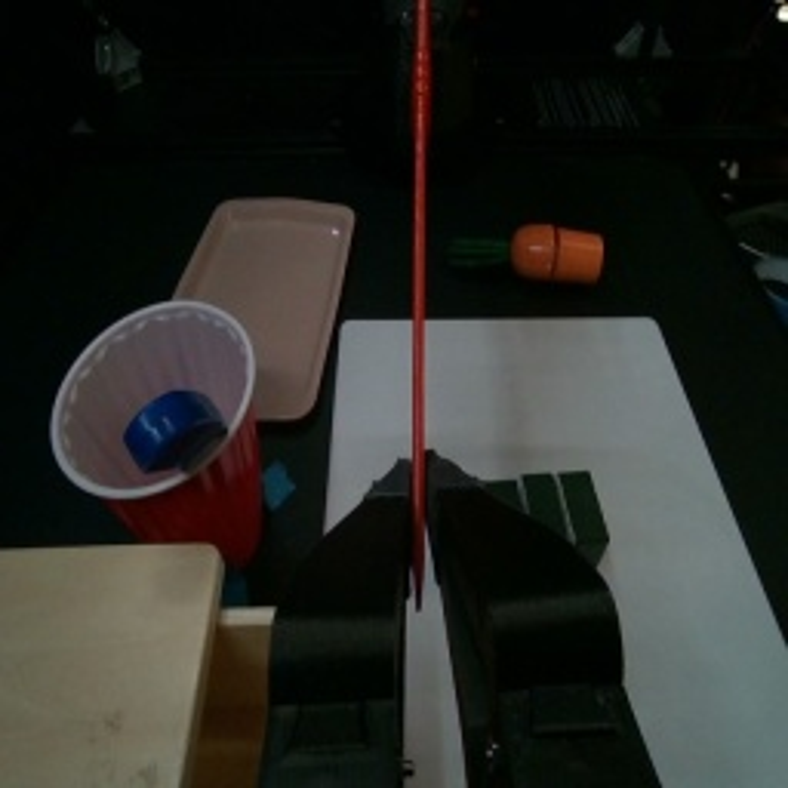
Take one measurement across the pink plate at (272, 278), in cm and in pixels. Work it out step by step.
True size ≈ 13.9 cm
Edge pixels: (178, 285), (335, 320)
Size in pixels = sqrt((335 - 178)^2 + (320 - 285)^2) = 161 px
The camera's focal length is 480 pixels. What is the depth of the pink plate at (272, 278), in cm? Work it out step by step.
Distance = focal length * true size / size in pixels = 480 * 13.9 / 161 = 41.4 cm
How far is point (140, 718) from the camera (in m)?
0.180
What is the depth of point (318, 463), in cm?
31.8
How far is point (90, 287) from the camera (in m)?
0.415
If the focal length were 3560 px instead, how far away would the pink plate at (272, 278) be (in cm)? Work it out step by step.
Distance = focal length * true size / size in pixels = 3560 * 13.9 / 161 = 307.4 cm
